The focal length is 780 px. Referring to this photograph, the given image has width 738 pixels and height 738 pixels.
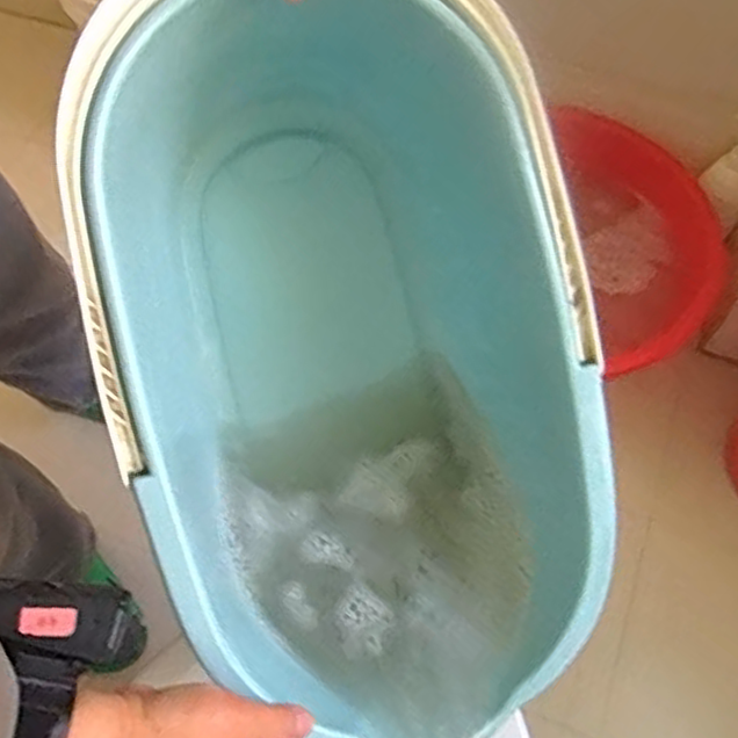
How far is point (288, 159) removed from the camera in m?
0.563

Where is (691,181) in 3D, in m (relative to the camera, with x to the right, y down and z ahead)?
(0.462, -0.269, 1.165)

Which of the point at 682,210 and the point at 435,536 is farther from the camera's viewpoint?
the point at 682,210

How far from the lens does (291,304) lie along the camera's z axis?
58.6 centimetres

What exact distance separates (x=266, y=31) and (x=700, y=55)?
80.1cm

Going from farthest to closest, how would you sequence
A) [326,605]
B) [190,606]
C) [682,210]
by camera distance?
[682,210] → [326,605] → [190,606]

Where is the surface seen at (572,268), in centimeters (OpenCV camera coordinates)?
(10.6, -5.2, 42.1)

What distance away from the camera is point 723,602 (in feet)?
3.383

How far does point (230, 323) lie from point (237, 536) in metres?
0.159

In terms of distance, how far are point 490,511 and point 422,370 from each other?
0.116 m

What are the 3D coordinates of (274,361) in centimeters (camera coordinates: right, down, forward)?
(-7.2, -0.5, 58.1)

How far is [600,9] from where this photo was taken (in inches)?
44.55

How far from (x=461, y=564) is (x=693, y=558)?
68.7 centimetres

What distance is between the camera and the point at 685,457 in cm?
111.4

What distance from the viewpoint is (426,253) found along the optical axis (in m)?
0.568

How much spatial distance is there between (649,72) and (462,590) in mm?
929

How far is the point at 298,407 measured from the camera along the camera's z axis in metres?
0.577

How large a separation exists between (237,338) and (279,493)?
0.404 ft

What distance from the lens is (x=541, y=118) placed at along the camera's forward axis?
0.407 meters

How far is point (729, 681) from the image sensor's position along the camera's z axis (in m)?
0.991

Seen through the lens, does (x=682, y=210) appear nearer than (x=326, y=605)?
No

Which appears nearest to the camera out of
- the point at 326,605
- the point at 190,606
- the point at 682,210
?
the point at 190,606
